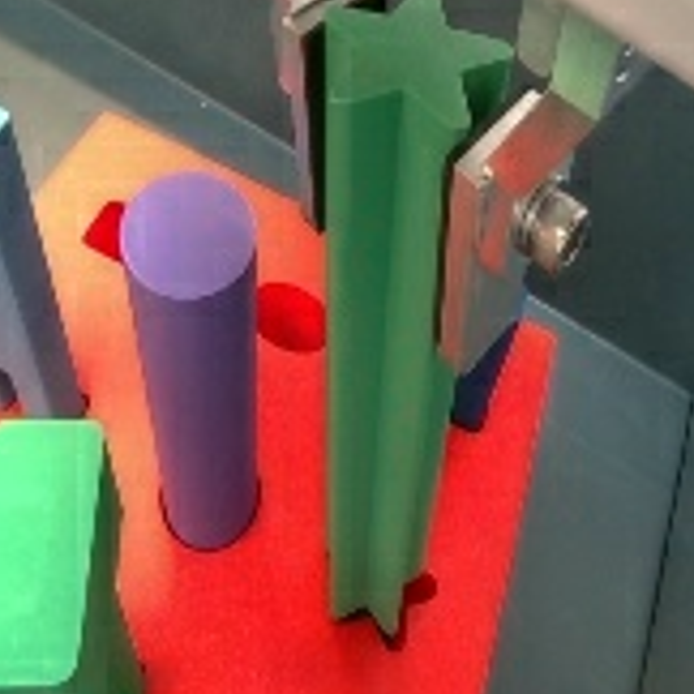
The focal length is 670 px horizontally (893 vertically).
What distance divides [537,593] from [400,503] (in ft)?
0.47

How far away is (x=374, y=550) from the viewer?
201 mm

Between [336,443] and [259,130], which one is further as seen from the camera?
[259,130]

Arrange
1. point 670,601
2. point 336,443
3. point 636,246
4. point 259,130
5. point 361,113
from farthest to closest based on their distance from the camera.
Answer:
point 259,130
point 636,246
point 670,601
point 336,443
point 361,113

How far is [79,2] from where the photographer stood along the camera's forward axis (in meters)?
0.43

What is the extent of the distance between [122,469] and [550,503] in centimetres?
19.3

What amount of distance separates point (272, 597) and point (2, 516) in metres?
0.12

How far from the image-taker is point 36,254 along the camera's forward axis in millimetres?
198

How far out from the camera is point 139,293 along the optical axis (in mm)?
158

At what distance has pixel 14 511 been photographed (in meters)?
0.12

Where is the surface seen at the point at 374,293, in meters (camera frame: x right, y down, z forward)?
(0.006, -0.009, 0.146)

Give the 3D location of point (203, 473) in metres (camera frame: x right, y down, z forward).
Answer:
(-0.042, 0.028, 0.200)

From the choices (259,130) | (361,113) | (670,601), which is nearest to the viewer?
(361,113)

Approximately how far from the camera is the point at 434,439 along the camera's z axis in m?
0.17

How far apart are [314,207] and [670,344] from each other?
0.27 metres

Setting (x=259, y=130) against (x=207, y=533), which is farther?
(x=259, y=130)

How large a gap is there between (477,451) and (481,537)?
28 millimetres

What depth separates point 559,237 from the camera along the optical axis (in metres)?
0.11

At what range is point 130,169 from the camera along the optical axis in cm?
31.2

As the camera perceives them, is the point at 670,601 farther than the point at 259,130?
No

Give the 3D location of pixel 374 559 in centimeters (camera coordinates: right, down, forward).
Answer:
(0.9, 4.9, 20.3)

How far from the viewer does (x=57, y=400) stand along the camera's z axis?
232mm

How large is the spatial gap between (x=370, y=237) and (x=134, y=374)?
15.3cm
